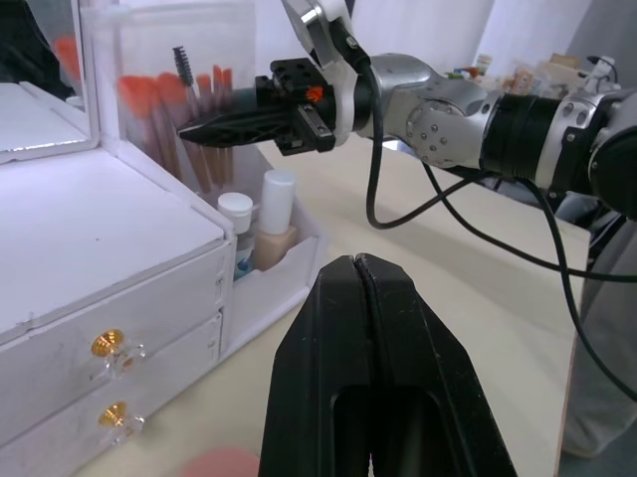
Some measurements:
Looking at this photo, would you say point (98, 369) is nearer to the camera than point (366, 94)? Yep
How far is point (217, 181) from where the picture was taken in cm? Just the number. 33.2
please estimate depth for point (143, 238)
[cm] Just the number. 20.1
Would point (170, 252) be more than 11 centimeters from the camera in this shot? Yep
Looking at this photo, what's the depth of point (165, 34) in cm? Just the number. 24.4
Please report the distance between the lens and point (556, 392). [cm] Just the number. 33.0
